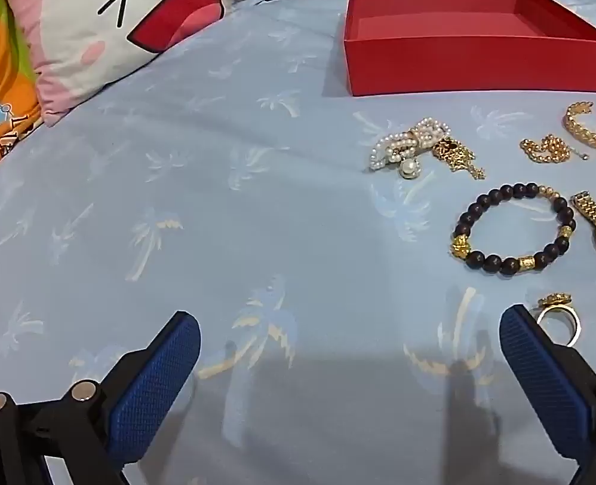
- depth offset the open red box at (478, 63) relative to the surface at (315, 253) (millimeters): 53
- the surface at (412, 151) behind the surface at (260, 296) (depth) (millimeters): 36
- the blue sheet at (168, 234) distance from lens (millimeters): 213
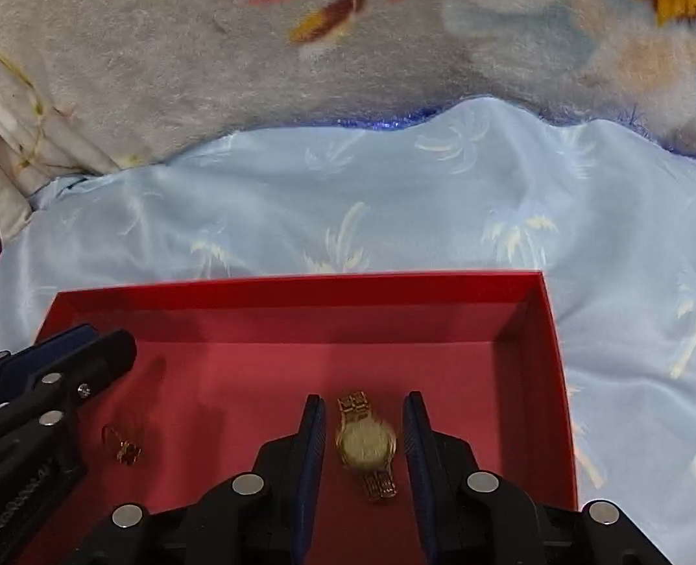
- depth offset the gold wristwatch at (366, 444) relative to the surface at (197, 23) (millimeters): -67
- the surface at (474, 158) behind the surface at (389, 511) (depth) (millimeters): 63
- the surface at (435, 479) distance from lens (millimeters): 74
